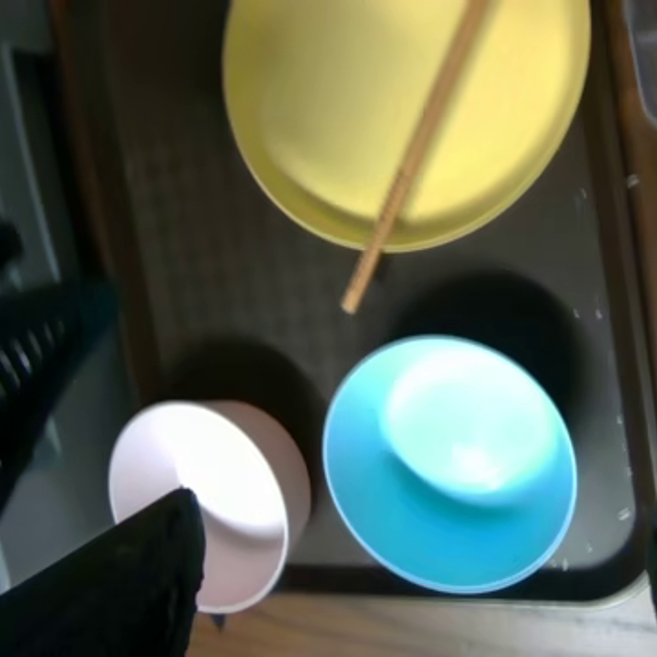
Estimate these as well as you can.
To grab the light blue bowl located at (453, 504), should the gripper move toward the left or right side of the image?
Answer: right
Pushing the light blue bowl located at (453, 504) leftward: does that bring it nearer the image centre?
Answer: yes
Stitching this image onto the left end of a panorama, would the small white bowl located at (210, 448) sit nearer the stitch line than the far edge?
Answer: no
